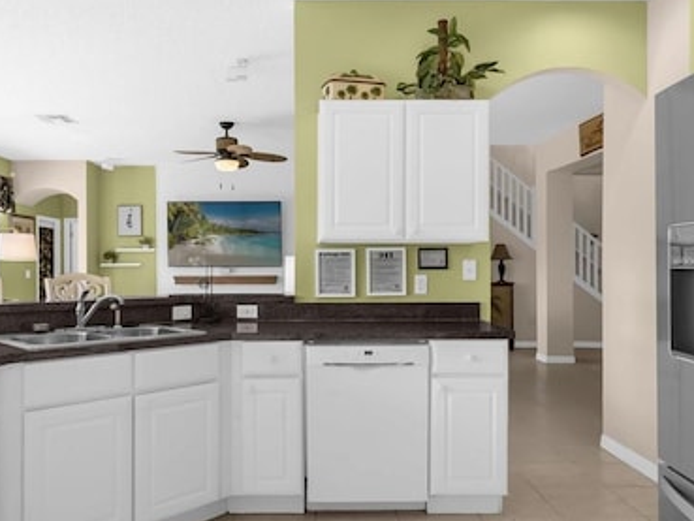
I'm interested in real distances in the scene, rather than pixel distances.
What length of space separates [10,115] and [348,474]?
16.9ft

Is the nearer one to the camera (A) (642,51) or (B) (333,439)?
(B) (333,439)

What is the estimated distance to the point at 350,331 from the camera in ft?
10.2

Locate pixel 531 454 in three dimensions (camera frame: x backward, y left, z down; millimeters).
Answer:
(-4057, -1180, 1253)

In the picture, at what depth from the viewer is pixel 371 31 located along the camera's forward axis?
11.8ft

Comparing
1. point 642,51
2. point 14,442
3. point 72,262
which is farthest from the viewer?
point 72,262

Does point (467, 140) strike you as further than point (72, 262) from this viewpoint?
No

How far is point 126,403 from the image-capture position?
2.48 metres

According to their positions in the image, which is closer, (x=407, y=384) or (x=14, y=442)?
(x=14, y=442)

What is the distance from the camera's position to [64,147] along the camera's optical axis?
297 inches

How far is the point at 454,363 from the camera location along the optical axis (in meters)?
2.98

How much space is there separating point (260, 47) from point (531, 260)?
19.3 feet

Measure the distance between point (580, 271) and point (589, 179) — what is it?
1.48 m

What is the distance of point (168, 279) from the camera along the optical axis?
8935mm

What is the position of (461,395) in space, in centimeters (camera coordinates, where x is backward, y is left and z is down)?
(-298, -54, 65)

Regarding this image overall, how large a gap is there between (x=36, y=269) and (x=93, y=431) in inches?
291

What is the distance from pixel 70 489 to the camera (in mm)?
2298

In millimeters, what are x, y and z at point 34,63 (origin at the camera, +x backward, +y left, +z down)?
(-4477, 2323, -1466)

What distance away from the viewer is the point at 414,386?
2965 mm

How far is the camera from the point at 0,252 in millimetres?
6957

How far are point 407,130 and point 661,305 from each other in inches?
68.0

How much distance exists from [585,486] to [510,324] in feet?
18.4

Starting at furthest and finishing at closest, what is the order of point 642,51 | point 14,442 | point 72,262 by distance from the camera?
point 72,262 → point 642,51 → point 14,442
